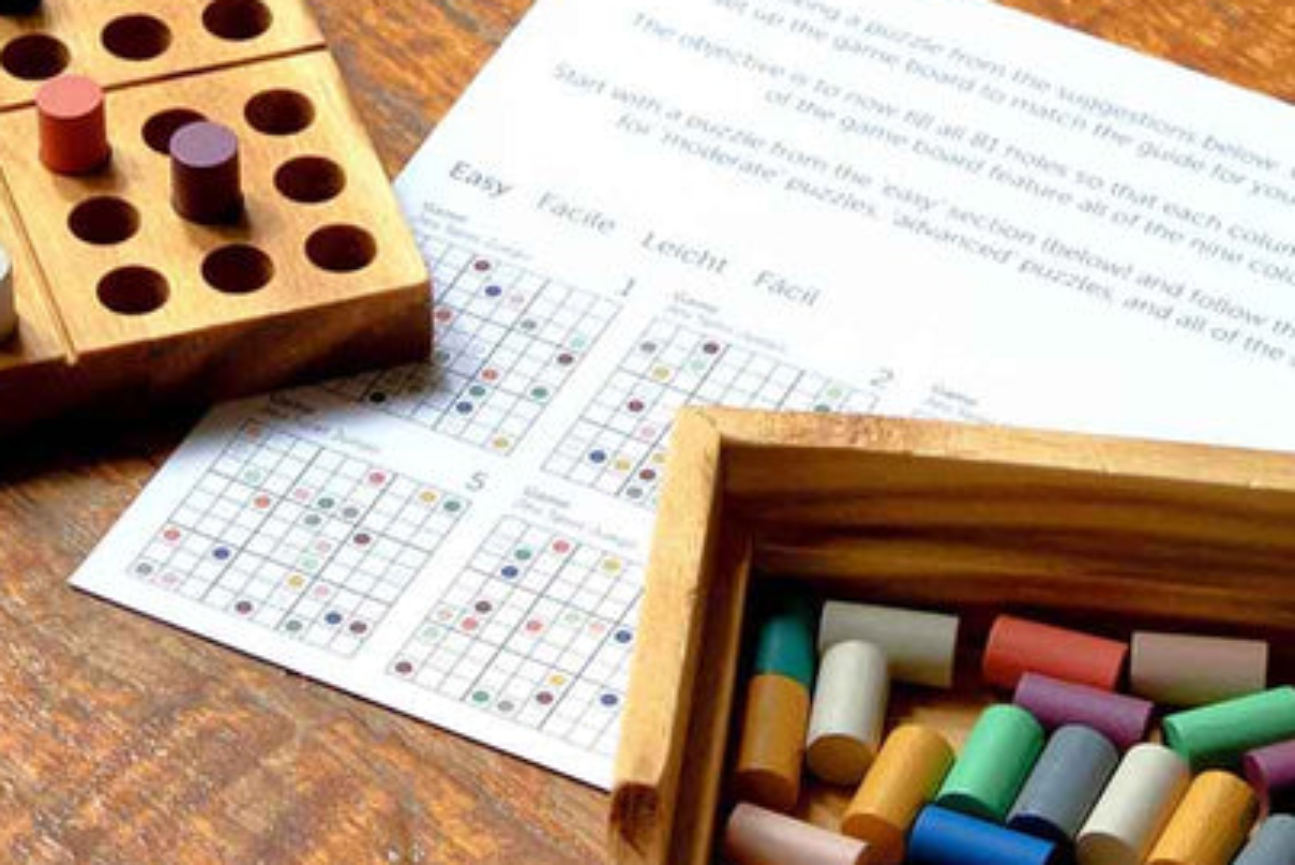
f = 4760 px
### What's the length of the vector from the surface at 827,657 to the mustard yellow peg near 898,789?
2.7 cm

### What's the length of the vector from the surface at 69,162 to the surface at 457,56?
8.5 cm

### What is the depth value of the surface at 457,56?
82.6 cm

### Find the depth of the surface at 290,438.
76.2 cm

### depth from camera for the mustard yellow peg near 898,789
69.3 cm

